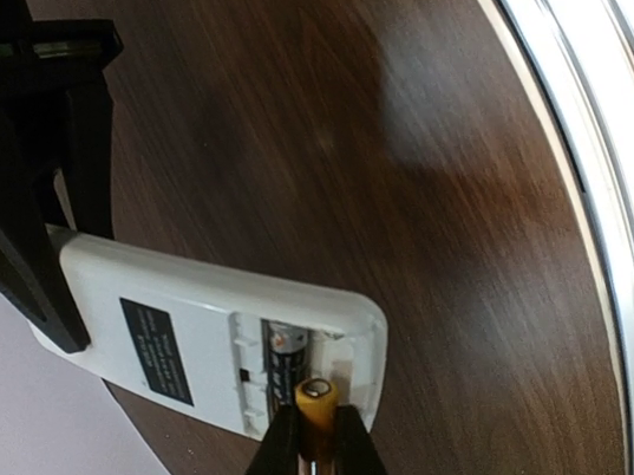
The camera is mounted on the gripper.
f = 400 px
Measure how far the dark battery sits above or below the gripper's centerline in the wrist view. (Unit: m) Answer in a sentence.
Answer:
Viewed through the wrist-mounted camera, the dark battery is displaced vertically from the gripper's boresight by 0.026 m up.
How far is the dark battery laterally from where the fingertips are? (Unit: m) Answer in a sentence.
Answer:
The TCP must translate sideways to align with the dark battery, by 0.007 m to the left.
